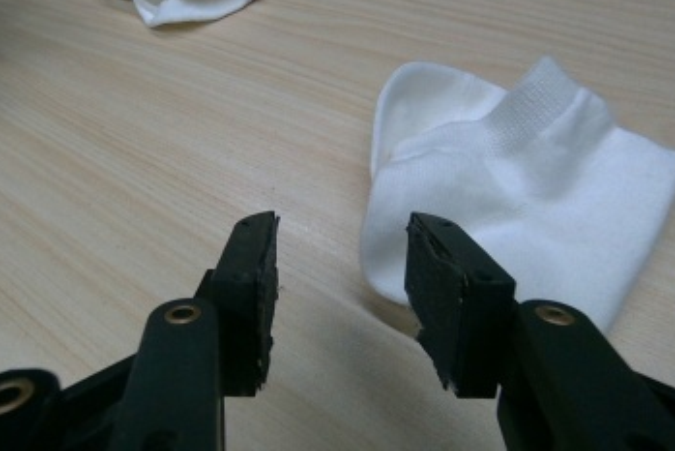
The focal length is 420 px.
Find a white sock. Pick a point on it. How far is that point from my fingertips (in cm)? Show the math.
Where the fingertips would meet: pixel (338, 243), depth ≈ 11.2 cm
White sock: pixel (517, 163), depth ≈ 13.3 cm
Ahead = object depth − fingertip depth = 13.3 − 11.2 = 2.1 cm
Right of the fingertips ≈ 5.9 cm
Down from the fingertips ≈ -2.4 cm
Distance = √(ahead² + right² + down²) = √(2.1² + 5.9² + (-2.4)²) = 6.7 cm
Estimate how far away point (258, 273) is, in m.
0.072
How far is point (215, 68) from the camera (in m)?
0.204
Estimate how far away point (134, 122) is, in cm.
18.9
